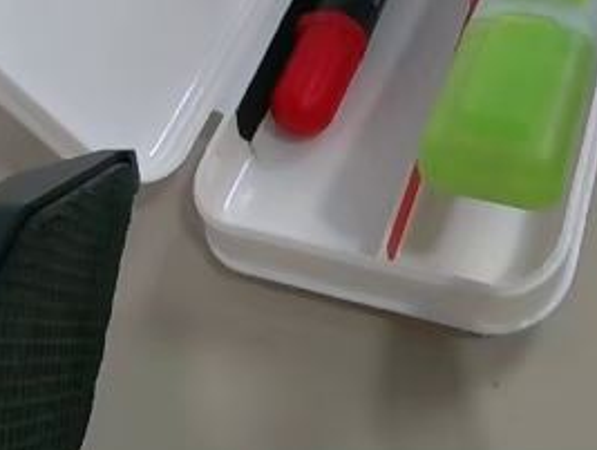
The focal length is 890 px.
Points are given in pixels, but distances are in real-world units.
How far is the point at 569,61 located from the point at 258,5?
98mm

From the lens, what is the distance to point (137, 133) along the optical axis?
21.2cm

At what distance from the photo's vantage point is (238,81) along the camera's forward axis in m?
0.229

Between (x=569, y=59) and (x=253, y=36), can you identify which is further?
(x=253, y=36)

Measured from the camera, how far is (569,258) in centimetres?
19.3

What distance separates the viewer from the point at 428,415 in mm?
189

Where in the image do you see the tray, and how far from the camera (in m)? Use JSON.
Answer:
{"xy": [528, 267], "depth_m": 0.199}

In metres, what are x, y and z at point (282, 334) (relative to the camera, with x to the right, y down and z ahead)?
(-0.003, 0.024, 0.205)

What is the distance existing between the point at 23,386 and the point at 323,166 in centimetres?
15.6

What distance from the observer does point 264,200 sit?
22.3cm

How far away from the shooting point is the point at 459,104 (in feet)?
0.579

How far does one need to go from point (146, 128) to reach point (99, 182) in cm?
12.3

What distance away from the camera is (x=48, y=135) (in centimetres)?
19.3

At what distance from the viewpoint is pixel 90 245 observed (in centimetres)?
9.0

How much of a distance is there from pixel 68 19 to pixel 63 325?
0.133m

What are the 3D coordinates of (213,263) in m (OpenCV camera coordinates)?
(-0.020, 0.009, 0.218)

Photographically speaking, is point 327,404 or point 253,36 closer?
point 327,404

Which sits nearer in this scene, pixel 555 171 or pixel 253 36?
pixel 555 171
